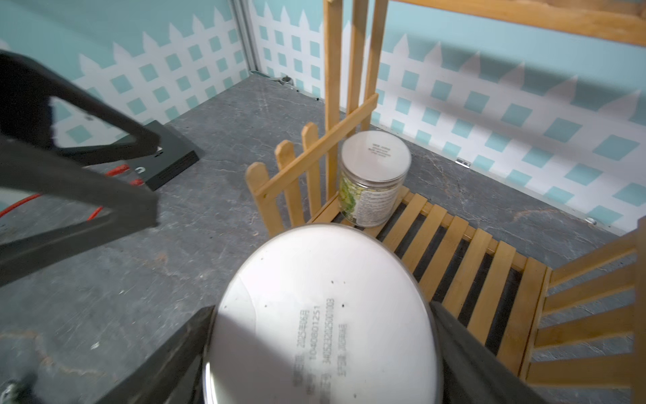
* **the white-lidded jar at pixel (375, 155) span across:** 7.5 centimeters
